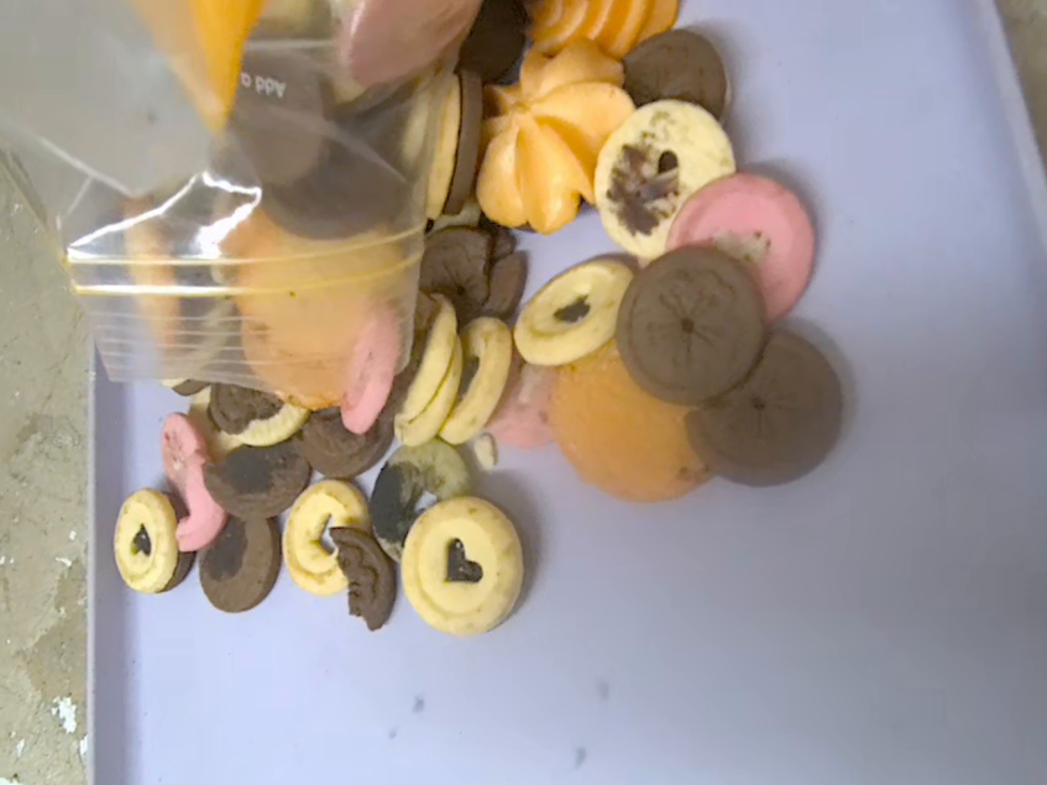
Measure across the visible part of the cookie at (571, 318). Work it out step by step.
Real size ≈ 3.0 cm
Edges: (527, 360), (629, 265)
Size in pixels = √((629 - 527)² + (360 - 265)²) = 139 px
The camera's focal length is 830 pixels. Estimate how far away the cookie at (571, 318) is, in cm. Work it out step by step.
Distance from the camera = focal length × real size / size in pixels = 830 × 3.0 / 139 = 17.9 cm
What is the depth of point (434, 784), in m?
0.20
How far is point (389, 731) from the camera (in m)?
0.21
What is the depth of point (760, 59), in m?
0.19
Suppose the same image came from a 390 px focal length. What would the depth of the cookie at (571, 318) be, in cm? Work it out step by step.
Distance from the camera = focal length × real size / size in pixels = 390 × 3.0 / 139 = 8.4 cm
